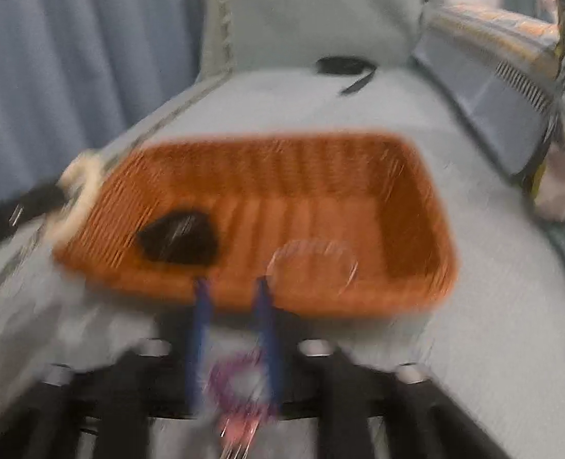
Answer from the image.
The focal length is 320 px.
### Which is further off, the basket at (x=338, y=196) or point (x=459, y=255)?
the basket at (x=338, y=196)

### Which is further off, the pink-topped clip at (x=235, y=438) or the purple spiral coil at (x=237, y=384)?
the purple spiral coil

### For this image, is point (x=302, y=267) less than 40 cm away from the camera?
yep

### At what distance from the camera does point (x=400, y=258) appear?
around 8.8 in

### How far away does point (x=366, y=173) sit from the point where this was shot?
around 11.8 in

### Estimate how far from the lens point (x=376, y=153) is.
around 11.4 in

